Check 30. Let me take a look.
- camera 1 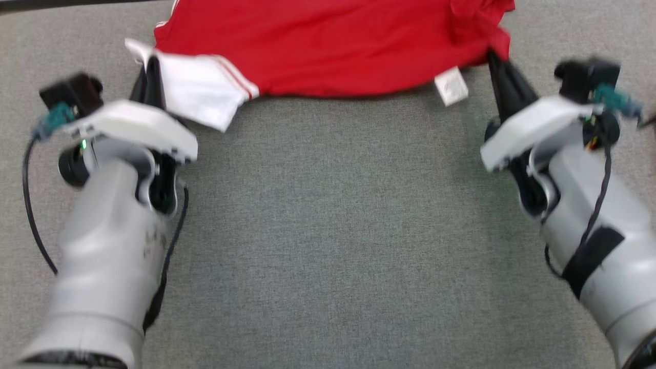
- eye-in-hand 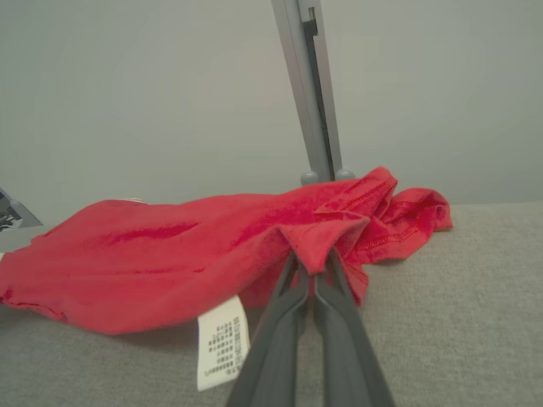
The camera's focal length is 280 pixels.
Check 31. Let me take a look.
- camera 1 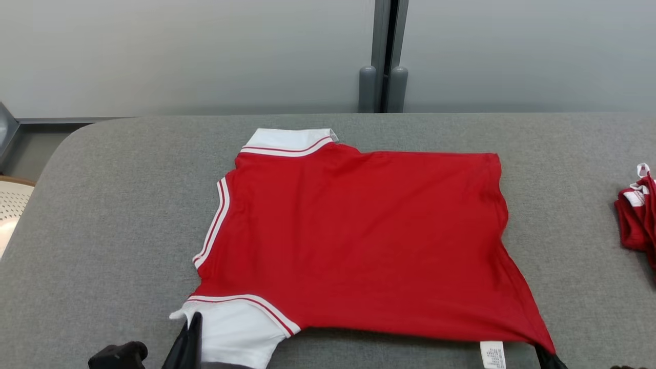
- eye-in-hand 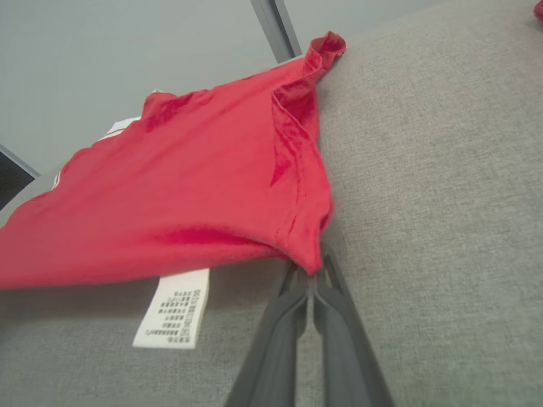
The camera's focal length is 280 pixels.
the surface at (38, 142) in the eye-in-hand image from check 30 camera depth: 795 millimeters.
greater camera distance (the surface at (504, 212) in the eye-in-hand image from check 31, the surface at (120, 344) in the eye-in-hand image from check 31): The surface at (120, 344) in the eye-in-hand image from check 31.
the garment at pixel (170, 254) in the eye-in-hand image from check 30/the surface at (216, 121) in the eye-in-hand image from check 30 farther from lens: The surface at (216, 121) in the eye-in-hand image from check 30.
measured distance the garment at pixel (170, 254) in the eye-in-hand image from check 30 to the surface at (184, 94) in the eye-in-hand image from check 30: 462 millimeters.
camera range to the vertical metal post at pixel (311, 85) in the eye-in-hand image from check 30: 496 millimeters.
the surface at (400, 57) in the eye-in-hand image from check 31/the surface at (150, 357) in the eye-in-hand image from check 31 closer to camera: The surface at (150, 357) in the eye-in-hand image from check 31.
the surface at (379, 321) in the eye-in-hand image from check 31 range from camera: 116 millimeters.
